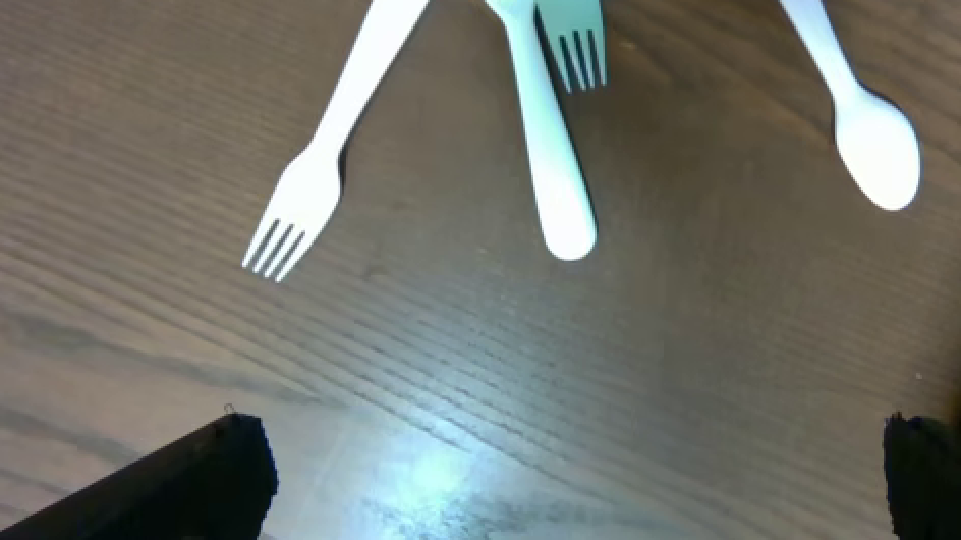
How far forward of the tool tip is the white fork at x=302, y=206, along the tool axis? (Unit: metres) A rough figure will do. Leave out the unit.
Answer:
0.19
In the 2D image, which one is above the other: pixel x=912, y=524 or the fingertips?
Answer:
the fingertips
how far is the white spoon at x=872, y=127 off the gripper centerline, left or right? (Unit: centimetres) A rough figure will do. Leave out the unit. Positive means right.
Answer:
+13
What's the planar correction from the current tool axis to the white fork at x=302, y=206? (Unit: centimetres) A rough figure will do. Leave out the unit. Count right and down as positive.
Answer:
-12, +5
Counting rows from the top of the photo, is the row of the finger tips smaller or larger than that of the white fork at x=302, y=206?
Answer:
larger
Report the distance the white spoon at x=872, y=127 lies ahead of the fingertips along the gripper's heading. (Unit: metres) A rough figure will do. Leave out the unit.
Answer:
0.20
